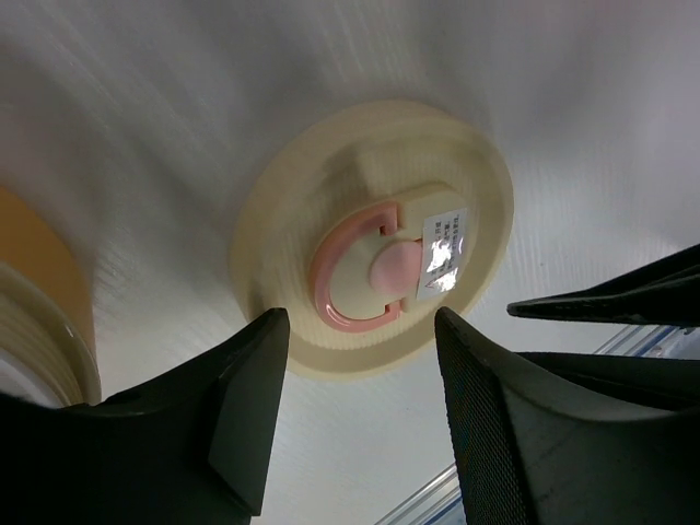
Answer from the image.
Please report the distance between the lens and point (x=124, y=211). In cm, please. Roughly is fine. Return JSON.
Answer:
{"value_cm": 12}
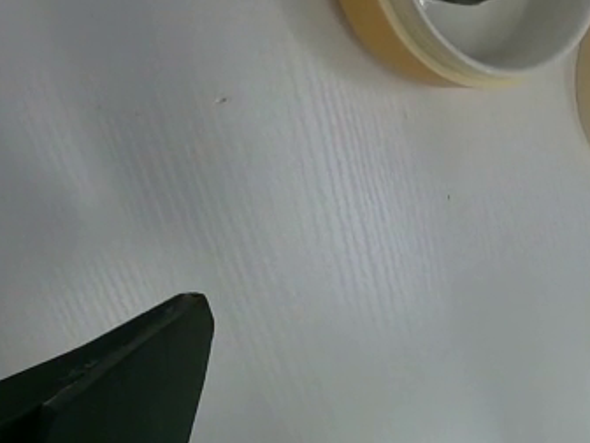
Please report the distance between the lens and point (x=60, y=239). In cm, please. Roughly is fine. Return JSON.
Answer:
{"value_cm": 27}
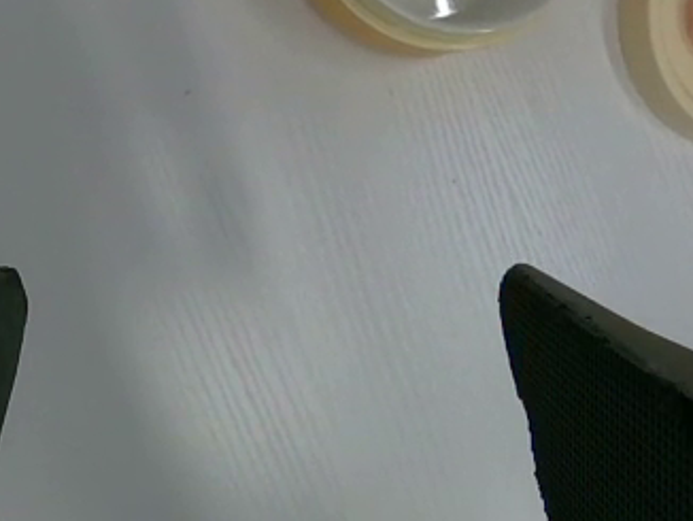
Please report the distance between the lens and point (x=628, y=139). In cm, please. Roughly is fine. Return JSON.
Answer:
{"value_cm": 38}
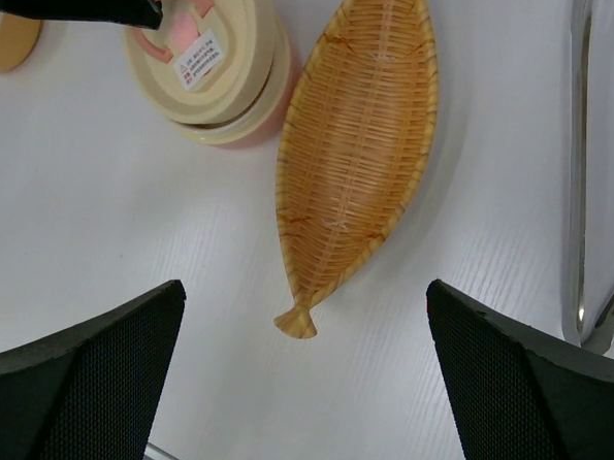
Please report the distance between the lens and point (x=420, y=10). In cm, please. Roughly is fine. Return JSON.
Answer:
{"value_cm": 27}
